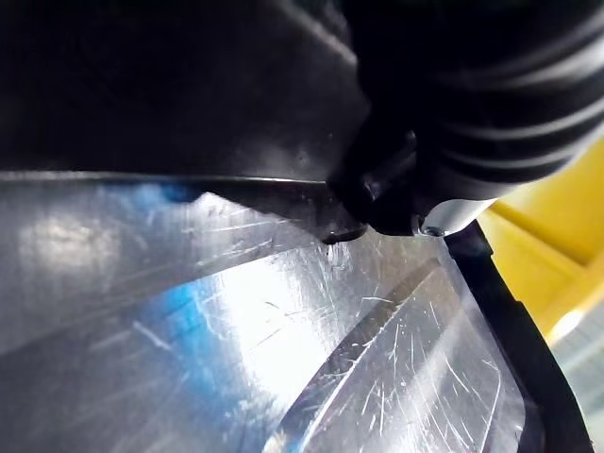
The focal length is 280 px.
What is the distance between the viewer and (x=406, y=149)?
0.241 ft

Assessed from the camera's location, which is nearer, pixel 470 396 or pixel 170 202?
pixel 170 202

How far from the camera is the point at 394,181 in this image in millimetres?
95

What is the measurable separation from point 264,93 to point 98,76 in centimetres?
3.0

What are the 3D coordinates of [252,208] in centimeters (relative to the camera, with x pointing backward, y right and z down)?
(-7.7, -1.5, -0.8)

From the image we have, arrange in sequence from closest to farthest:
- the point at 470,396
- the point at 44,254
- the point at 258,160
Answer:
the point at 44,254, the point at 258,160, the point at 470,396

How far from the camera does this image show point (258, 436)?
0.07m

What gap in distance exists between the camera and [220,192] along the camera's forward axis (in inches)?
2.77

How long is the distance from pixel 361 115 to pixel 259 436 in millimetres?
81

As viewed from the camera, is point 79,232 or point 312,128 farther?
point 312,128

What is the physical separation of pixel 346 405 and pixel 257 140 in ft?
0.27

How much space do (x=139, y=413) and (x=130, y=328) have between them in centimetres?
1.4

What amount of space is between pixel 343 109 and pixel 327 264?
1.88 inches

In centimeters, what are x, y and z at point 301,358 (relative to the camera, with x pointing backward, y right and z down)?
(-7.8, -0.2, 3.3)

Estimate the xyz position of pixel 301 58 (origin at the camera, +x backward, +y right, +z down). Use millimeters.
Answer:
(-51, -1, -32)

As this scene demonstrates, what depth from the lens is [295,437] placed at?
0.244 feet

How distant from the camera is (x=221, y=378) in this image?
0.06 meters

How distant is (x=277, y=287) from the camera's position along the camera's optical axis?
7.8 cm

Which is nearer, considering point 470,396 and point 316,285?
point 316,285

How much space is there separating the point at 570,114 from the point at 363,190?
0.06m

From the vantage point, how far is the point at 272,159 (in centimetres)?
8.7

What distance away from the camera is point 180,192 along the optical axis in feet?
0.20

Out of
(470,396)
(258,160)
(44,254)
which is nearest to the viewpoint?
(44,254)
